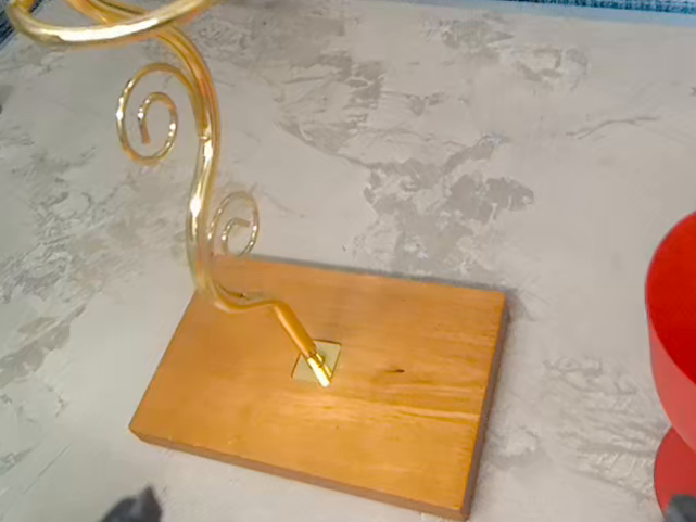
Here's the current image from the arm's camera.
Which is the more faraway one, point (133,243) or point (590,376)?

point (133,243)

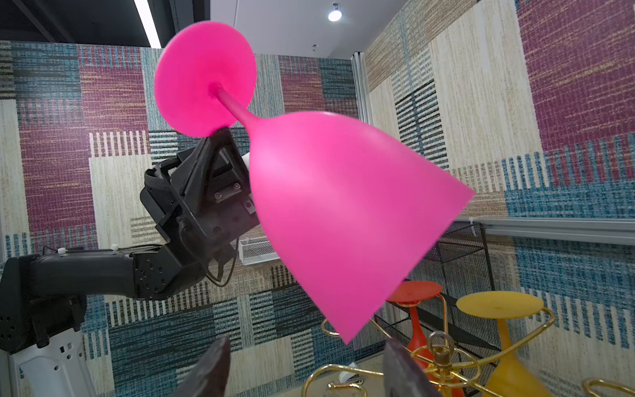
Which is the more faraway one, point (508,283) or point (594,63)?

point (508,283)

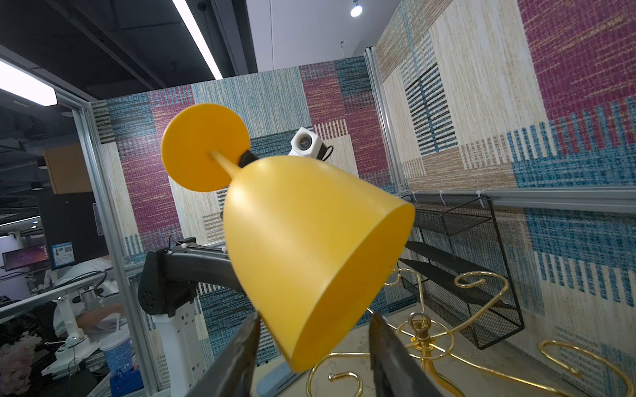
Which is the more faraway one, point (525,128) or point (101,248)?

point (101,248)

